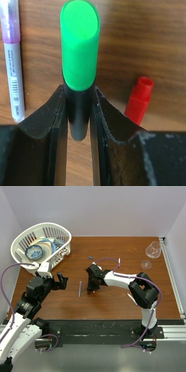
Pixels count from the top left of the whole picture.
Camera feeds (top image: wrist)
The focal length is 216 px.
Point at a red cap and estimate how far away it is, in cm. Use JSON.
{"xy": [138, 100], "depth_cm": 13.1}
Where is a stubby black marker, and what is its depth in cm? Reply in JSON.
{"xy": [80, 52], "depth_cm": 8.5}
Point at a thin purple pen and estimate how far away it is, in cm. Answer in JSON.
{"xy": [12, 67], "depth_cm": 16.2}
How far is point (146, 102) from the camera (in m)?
0.131
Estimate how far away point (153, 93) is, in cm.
13.8
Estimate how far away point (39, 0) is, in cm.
13.7
